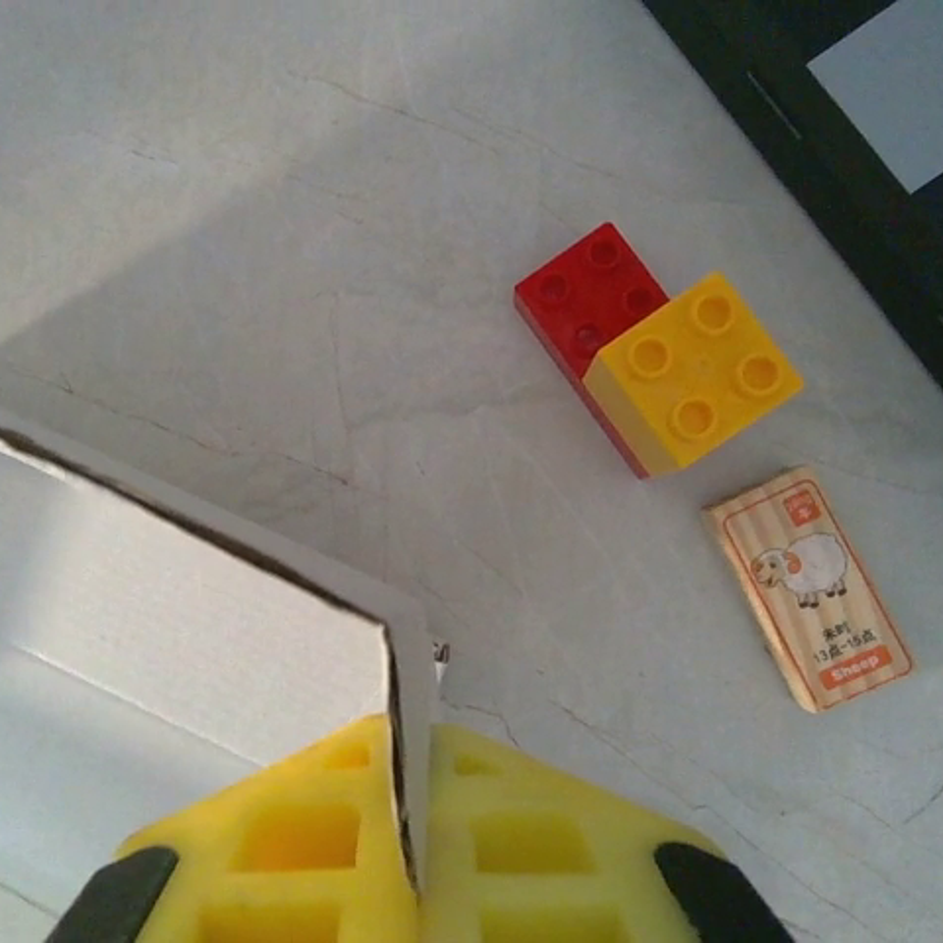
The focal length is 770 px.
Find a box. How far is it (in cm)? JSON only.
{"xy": [42, 649], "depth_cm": 24.4}
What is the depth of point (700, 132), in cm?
22.5
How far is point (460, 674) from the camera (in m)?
0.23
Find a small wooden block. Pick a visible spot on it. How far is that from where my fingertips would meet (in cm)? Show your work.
Where the fingertips would meet: at (413, 765), depth: about 9.3 cm
Small wooden block: at (832, 637), depth: about 20.0 cm
Ahead = object depth - fingertip depth = 20.0 - 9.3 = 10.7 cm
Right of the fingertips: about 11.1 cm
Down from the fingertips: about 0.8 cm
Straight-line distance = sqrt(ahead^2 + right^2 + down^2) = sqrt(10.7^2 + 11.1^2 + 0.8^2) = 15.4 cm
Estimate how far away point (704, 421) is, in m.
0.17
